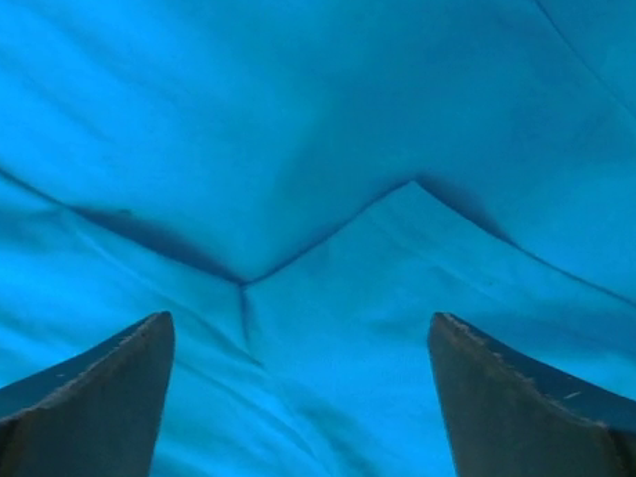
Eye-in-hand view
How far into the scene is the surface at (85, 459), counting from the camera?
=> 9.1 cm
I'd like to know how much farther the surface at (15, 331) is than the surface at (217, 97) from where the camera is.
=> 6.0 cm
State how much farther from the camera the surface at (11, 270) is than the surface at (302, 170).
=> 3.9 cm
